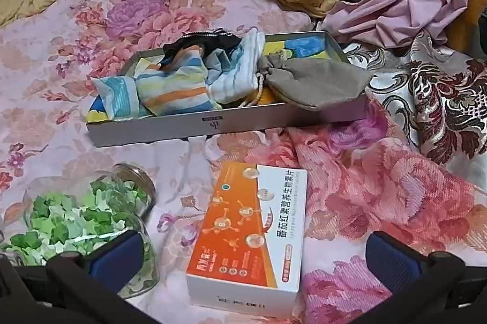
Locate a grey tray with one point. (232, 120)
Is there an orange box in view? yes
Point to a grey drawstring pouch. (317, 80)
